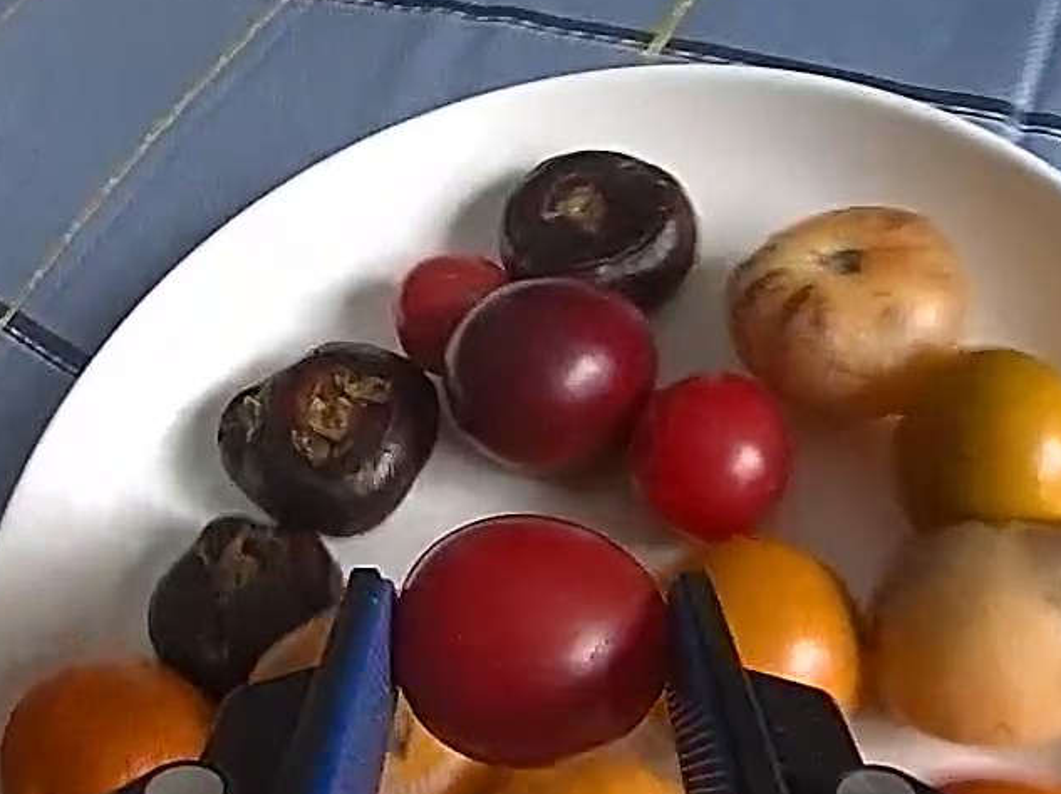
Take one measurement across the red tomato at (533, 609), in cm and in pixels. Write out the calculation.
Real span ≈ 3.0 cm
Edge pixels: (533, 515), (533, 768)
Span in the image = 768 − 515 = 253 px
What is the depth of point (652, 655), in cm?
11.5
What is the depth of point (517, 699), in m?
0.11
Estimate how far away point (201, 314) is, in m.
0.24
